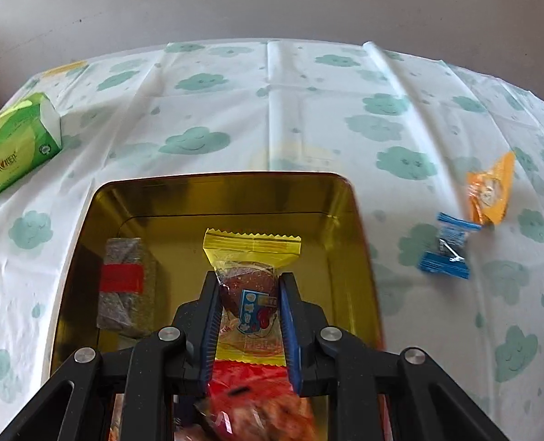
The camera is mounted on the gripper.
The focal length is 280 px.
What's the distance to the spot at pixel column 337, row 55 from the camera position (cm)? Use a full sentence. In camera coordinates, the spot at pixel column 337, row 55 has a depth of 37.5 centimetres.
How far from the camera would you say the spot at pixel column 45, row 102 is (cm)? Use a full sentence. The spot at pixel column 45, row 102 is at a depth of 25.5 centimetres.
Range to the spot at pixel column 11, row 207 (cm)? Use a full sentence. The spot at pixel column 11, row 207 is at a depth of 21.6 centimetres.
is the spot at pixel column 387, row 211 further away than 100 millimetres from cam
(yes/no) Yes
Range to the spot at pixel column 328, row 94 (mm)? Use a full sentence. The z-distance from the camera to the spot at pixel column 328, row 94 is 310 millimetres.
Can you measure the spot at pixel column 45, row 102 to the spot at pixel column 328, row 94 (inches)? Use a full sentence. Measured in 3D, the distance from the spot at pixel column 45, row 102 to the spot at pixel column 328, row 94 is 14.4 inches.
